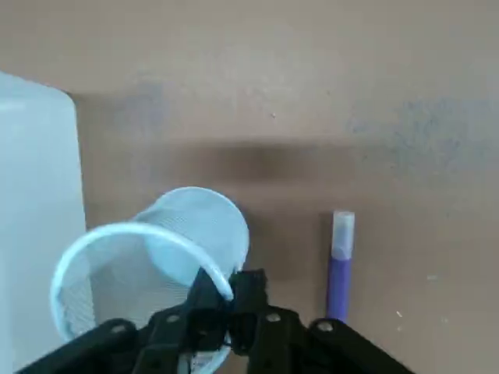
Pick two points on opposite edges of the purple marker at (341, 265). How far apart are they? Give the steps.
Actual size ≈ 1.6 cm
Endpoints: (329, 265), (350, 266)
Apparent size = sqrt((350 - 329)^2 + (266 - 265)^2) = 21 px
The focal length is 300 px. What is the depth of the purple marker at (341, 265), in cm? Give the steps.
Depth = focal length * actual size / apparent size = 300 * 1.6 / 21 = 22.9 cm
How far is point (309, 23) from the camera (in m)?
0.202
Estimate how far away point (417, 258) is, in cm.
23.5
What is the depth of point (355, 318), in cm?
24.7
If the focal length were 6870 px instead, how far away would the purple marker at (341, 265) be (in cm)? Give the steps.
Depth = focal length * actual size / apparent size = 6870 * 1.6 / 21 = 523.4 cm
